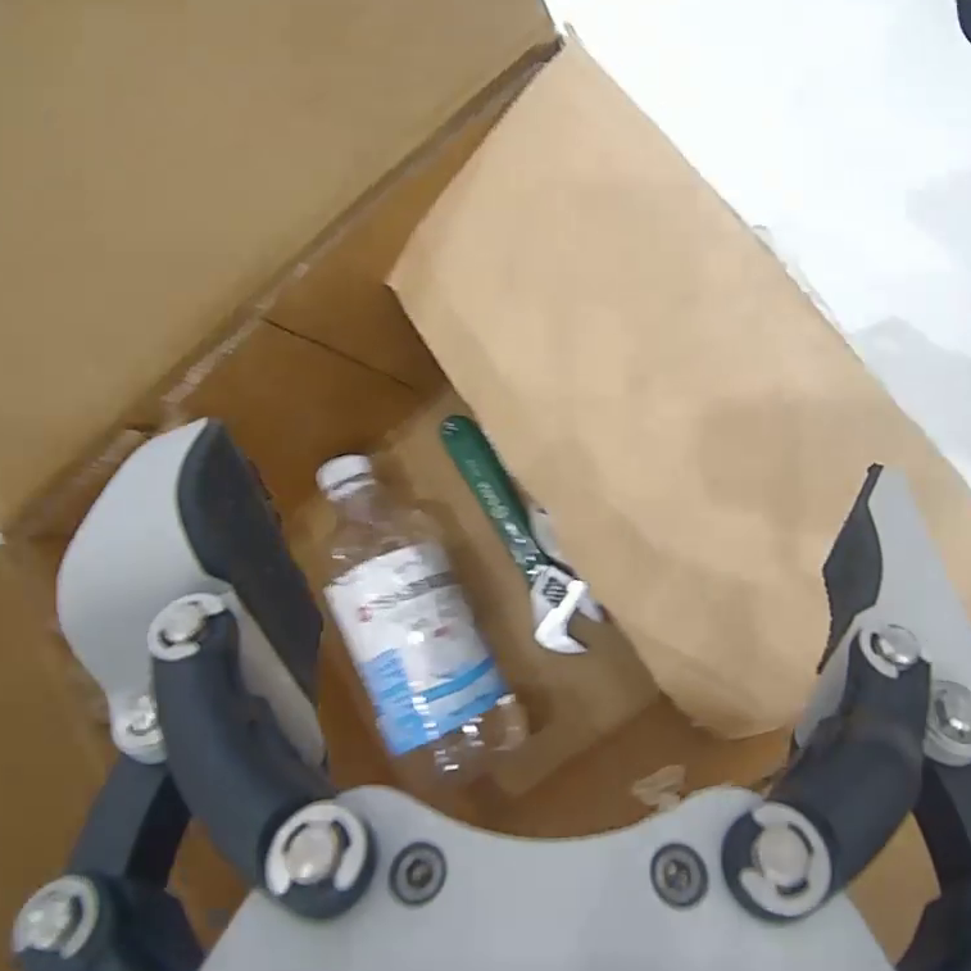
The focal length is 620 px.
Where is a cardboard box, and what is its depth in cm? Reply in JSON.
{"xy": [277, 76], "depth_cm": 19.8}
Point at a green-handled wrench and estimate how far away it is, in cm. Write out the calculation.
Location: (557, 593)
Edge pixels: (463, 416), (580, 651)
Size in pixels = √((580 - 463)² + (651 - 416)²) = 263 px
True size ≈ 15.2 cm
Depth = focal length · true size / size in pixels = 620 · 15.2 / 263 = 35.8 cm
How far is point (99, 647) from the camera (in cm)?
8.1
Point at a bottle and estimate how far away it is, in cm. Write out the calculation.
Location: (431, 677)
Edge pixels: (348, 645), (460, 591)
Size in pixels = √((460 - 348)² + (645 - 591)²) = 124 px
True size ≈ 6.4 cm
Depth = focal length · true size / size in pixels = 620 · 6.4 / 124 = 32.0 cm
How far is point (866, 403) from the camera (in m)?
0.183
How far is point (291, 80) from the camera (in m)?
0.200
